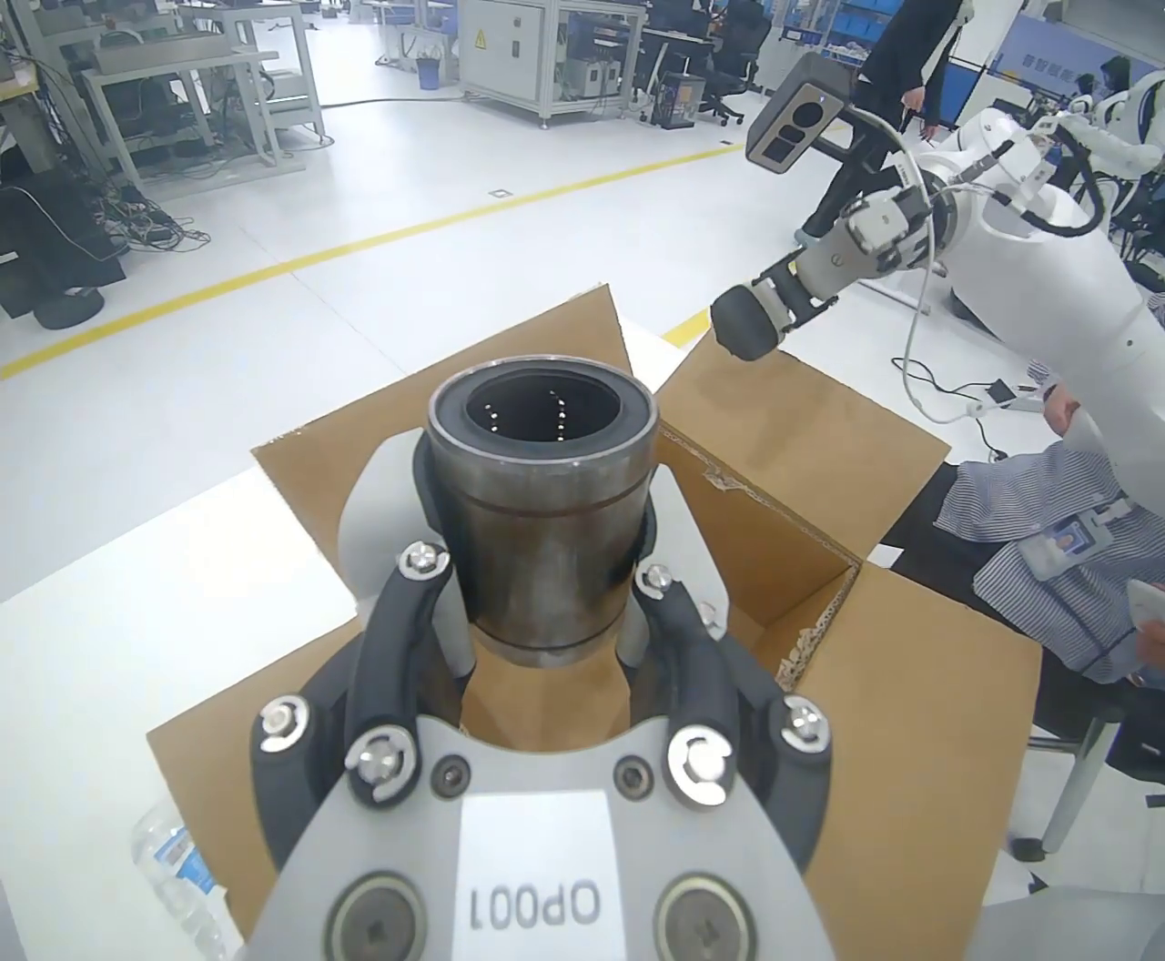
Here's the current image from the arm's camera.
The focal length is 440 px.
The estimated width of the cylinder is 0.052m.
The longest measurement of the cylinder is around 0.082m.
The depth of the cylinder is 0.087m.
